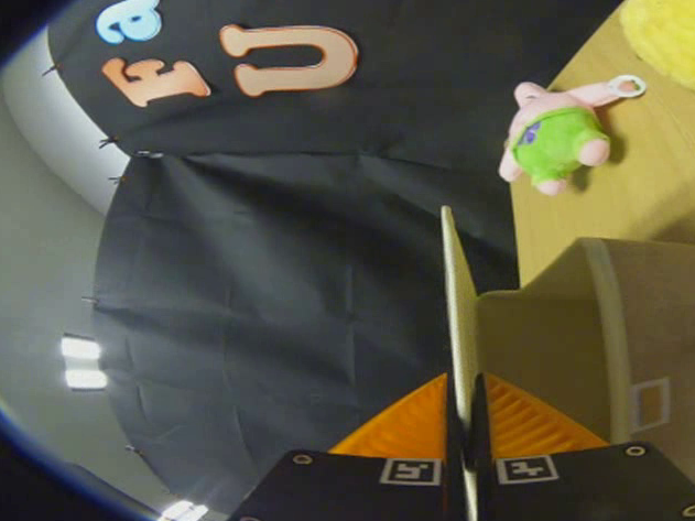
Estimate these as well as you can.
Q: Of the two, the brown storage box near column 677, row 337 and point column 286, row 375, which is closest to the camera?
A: The brown storage box near column 677, row 337.
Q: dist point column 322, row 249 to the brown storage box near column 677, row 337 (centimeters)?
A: 98.2 cm.
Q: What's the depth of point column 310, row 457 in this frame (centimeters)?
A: 8.1 cm.
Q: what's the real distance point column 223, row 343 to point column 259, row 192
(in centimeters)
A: 51.7 cm.
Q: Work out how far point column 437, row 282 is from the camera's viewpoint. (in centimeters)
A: 108.2 cm.
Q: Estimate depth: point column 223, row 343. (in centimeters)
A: 98.7 cm.
